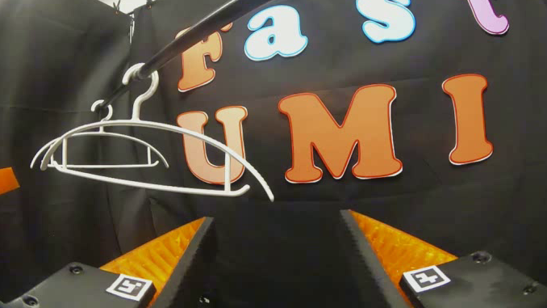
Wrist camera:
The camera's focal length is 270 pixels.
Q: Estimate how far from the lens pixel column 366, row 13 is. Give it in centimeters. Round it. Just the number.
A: 84
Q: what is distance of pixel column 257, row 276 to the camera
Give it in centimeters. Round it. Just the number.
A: 104
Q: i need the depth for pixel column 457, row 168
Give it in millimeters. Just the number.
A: 751
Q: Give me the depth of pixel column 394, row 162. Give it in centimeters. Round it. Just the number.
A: 83
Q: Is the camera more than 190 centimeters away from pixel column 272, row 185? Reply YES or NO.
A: NO
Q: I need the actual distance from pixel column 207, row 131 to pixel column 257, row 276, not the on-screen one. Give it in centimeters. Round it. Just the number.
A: 77
